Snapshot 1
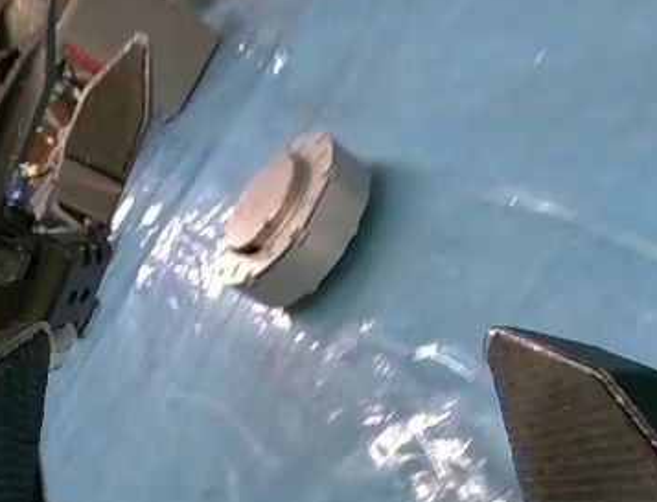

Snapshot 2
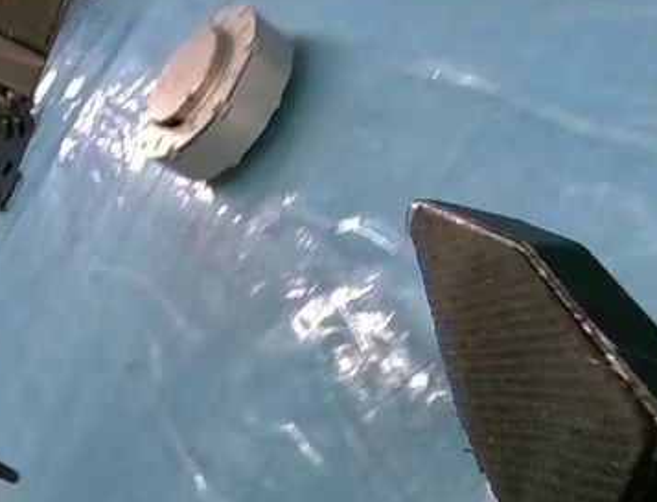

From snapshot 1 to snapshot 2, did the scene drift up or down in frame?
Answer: Up
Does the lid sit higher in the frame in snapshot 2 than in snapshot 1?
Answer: Yes
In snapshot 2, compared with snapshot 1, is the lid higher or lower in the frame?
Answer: Higher
